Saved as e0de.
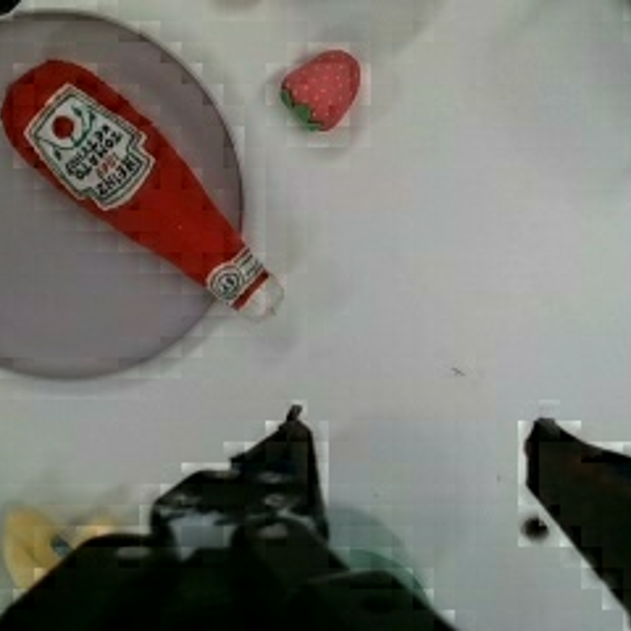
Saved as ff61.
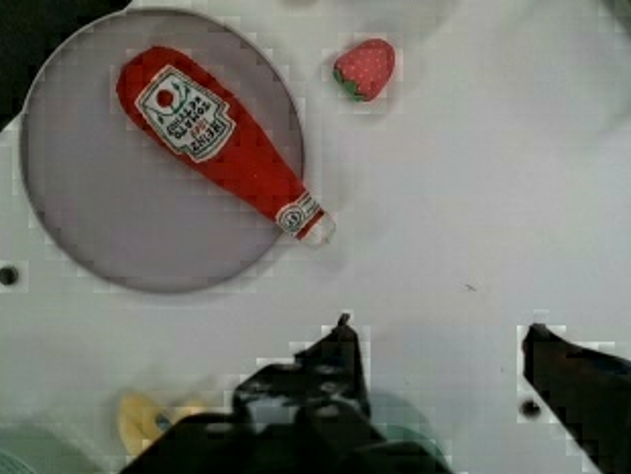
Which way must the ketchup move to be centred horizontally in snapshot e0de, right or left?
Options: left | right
right

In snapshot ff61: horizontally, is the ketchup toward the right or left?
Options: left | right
left

